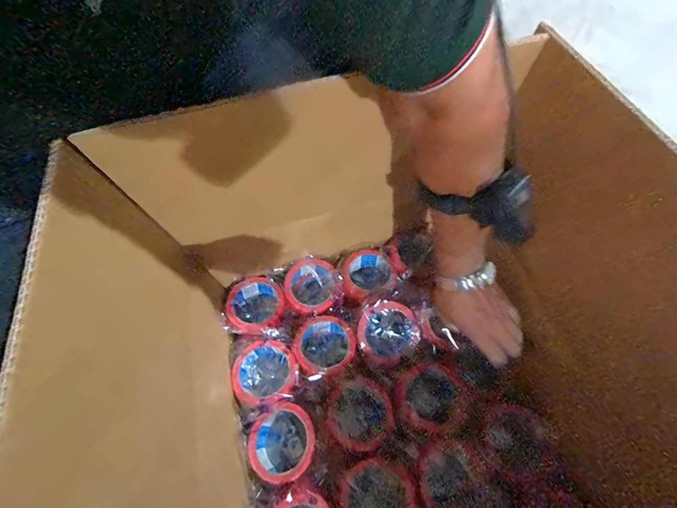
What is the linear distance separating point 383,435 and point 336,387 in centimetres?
9.4

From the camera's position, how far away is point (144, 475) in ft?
0.94

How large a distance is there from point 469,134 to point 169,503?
1.380 ft

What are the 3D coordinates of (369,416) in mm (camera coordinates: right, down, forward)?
(46, 243, 472)

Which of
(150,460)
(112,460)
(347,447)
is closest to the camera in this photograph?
(112,460)

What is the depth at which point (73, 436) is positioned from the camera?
0.26m

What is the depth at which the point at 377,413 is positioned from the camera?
473mm

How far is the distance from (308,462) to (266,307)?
0.25m

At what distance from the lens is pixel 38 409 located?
0.830ft

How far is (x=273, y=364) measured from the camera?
50.6 centimetres

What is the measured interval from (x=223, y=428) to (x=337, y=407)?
16.0 centimetres

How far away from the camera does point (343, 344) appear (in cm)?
51.0

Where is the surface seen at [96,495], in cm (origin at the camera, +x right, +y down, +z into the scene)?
(-18.5, 18.4, 24.0)

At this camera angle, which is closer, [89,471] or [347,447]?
[89,471]

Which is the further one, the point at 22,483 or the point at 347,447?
the point at 347,447

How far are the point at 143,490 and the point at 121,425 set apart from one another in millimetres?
60

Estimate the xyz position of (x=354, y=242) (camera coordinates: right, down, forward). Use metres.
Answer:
(0.029, -0.021, 0.573)

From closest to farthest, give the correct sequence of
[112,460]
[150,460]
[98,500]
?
[98,500], [112,460], [150,460]

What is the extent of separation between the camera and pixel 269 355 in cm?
51.3

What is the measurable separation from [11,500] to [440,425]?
446 mm

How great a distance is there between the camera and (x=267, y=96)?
0.28m

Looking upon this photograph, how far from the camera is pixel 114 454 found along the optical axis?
27.5cm

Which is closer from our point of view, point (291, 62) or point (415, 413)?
point (291, 62)
